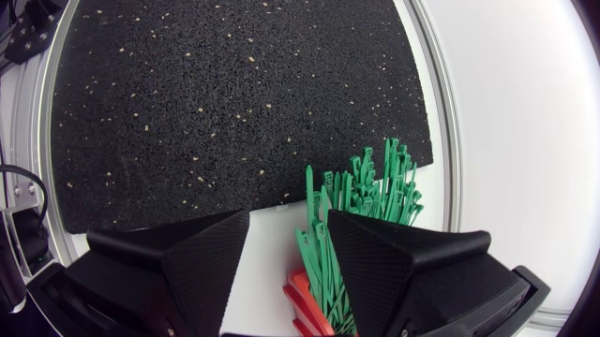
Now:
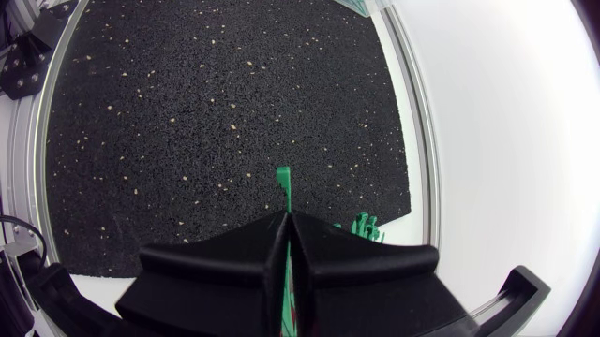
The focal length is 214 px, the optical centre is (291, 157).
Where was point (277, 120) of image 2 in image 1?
[295, 54]
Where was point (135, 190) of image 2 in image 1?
[146, 126]
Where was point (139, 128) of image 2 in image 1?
[152, 65]
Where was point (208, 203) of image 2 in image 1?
[226, 135]
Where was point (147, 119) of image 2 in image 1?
[161, 55]
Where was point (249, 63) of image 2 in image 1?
[265, 4]
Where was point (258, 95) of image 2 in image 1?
[275, 31]
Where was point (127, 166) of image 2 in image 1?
[139, 102]
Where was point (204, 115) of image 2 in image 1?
[221, 49]
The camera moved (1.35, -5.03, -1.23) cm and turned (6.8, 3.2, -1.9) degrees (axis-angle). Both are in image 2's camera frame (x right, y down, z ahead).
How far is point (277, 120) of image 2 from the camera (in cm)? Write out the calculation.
Same point in image 1: (295, 54)
Lens distortion: too large to triangulate
Depth by eye ≈ 26.7 cm
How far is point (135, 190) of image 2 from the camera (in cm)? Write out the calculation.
Same point in image 1: (146, 126)
Lens distortion: too large to triangulate
Depth by eye ≈ 18.2 cm
